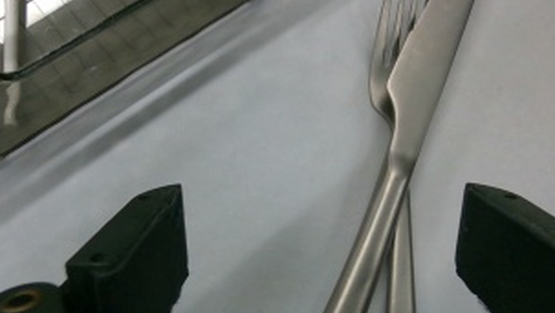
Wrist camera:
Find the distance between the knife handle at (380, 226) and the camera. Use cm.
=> Somewhere near 13.8cm.
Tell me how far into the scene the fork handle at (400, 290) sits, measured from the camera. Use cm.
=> The fork handle at (400, 290) sits about 13.6cm away.
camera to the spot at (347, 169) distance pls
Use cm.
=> Looks like 15.6cm.
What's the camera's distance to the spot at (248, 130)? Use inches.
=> Maybe 6.4in.
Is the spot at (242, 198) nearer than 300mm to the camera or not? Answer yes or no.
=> yes
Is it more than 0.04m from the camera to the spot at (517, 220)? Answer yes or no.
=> yes
